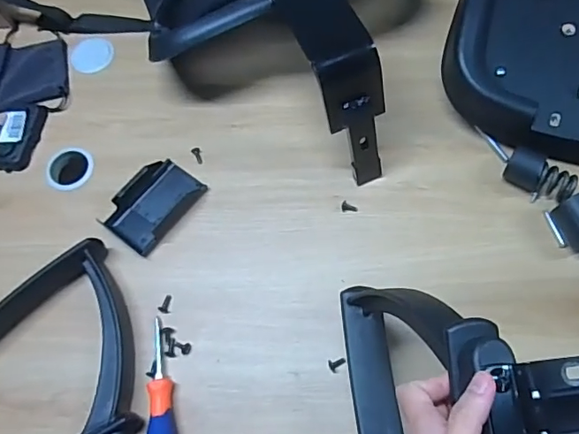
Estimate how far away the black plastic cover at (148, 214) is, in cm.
69.3
